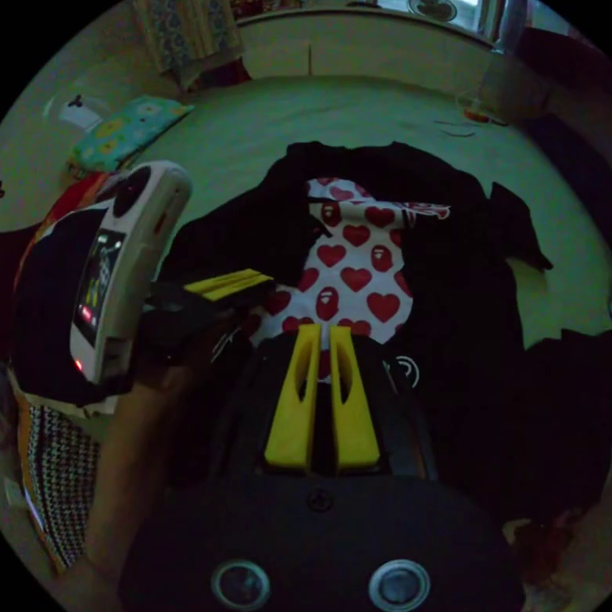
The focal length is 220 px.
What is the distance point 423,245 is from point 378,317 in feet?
0.501

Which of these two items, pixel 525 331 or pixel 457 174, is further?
pixel 457 174

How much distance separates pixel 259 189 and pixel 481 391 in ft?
1.709

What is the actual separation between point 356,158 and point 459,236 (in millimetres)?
271

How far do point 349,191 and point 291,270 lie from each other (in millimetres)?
212

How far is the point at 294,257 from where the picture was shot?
1.214 ft

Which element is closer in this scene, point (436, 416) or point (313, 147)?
point (436, 416)

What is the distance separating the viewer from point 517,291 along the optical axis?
286 millimetres

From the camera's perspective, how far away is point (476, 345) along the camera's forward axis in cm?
26.5

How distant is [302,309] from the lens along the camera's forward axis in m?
0.338

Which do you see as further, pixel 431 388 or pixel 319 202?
pixel 319 202

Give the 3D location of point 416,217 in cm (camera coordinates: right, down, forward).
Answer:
(18.1, -15.3, 32.5)

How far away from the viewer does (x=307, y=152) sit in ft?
1.435

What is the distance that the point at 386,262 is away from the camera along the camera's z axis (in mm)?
340

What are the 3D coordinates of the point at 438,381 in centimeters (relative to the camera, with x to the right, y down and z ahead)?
(18.7, 10.2, 26.1)

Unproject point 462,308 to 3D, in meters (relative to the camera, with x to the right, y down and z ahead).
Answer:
(0.242, -0.003, 0.287)

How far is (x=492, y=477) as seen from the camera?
0.612ft

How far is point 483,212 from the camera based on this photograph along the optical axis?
1.016 feet

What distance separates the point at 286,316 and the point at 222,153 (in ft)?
1.944

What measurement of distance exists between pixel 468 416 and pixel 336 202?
405 mm

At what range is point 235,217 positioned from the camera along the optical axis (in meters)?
0.405
